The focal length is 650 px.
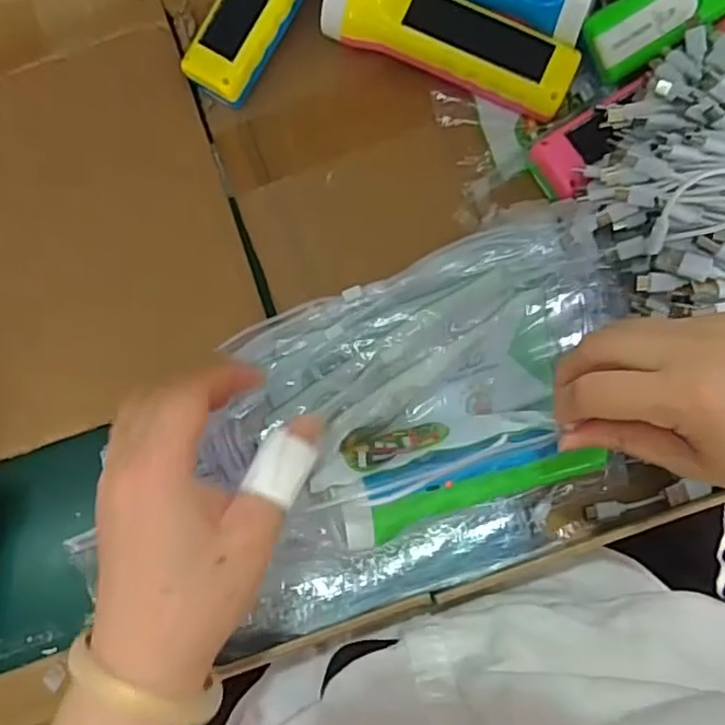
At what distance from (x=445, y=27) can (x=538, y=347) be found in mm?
207

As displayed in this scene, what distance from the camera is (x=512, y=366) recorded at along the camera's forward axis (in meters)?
0.389

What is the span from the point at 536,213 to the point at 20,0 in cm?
37.3

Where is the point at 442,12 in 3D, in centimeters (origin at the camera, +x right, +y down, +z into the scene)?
(4.9, -21.5, 41.5)

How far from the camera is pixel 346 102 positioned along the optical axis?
0.440 metres

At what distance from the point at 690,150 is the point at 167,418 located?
0.294m

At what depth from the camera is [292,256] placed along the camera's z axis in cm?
43.1

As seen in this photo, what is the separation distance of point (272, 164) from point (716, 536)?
438 millimetres

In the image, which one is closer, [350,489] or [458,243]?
[350,489]

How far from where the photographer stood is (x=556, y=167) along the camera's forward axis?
402mm

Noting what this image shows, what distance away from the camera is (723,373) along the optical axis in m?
0.269

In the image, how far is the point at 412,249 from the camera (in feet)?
1.410

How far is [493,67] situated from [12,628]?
0.480 meters

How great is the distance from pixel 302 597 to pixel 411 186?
273mm

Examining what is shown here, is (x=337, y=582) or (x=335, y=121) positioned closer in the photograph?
(x=337, y=582)

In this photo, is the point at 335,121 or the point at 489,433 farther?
the point at 335,121

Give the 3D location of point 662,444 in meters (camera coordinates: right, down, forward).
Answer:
(0.137, 0.038, 0.296)

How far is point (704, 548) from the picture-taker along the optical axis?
50.1 cm

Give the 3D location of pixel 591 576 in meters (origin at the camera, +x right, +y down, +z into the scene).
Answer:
(0.150, 0.141, 0.420)

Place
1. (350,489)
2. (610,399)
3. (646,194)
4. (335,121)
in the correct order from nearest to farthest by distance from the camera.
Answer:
(610,399) → (350,489) → (646,194) → (335,121)

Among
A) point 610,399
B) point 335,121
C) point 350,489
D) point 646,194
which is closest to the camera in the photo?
point 610,399

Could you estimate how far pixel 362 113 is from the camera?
44.0cm

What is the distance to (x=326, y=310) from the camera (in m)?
0.385
